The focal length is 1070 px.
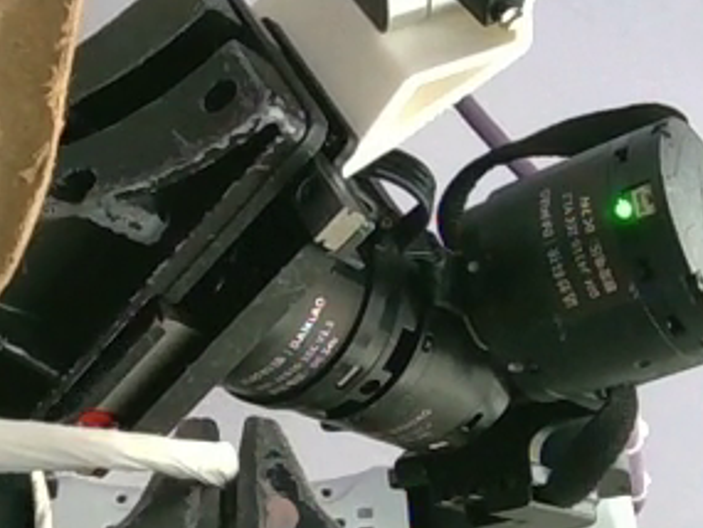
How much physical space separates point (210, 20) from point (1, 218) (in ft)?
0.292

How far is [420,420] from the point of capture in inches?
11.44

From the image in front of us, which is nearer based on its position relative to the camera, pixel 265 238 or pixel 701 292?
pixel 265 238

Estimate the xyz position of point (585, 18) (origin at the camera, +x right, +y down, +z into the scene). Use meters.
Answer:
(0.157, -0.167, 0.754)

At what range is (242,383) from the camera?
0.246m

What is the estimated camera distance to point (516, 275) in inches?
10.20

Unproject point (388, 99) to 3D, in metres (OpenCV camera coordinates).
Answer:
(0.007, -0.032, 0.213)

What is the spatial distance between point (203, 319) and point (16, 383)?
43mm

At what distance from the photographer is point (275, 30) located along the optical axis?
0.230m

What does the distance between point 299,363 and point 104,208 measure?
6.5cm

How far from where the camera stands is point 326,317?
0.242 meters

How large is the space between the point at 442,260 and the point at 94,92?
0.330 feet

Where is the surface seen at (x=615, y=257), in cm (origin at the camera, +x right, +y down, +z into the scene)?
(5.8, -0.1, 24.4)

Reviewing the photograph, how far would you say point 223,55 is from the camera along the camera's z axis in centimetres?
20.8

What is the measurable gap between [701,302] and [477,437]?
0.099m

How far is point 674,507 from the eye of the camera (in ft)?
2.677

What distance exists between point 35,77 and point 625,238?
14.6 centimetres

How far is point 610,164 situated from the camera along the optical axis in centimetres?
24.9

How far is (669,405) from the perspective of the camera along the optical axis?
2.630ft
